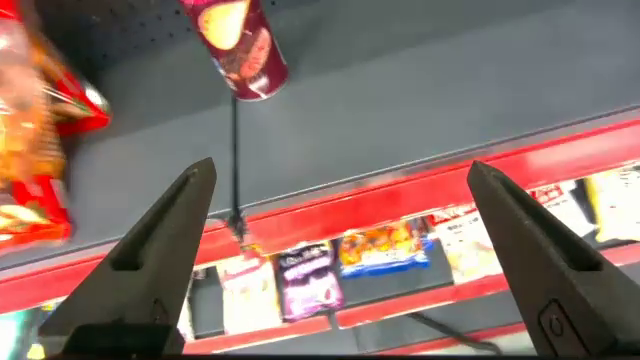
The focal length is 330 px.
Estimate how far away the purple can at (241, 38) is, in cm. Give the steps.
True span ≈ 6.0 cm
Edge pixels: (211, 56), (268, 23)
Span in pixels = √((268 - 211)² + (56 - 23)²) = 66 px
Distance = focal length · true span / span in pixels = 330 · 6.0 / 66 = 30.0 cm
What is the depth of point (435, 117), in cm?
27.2
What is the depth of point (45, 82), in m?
0.357
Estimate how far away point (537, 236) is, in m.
0.088
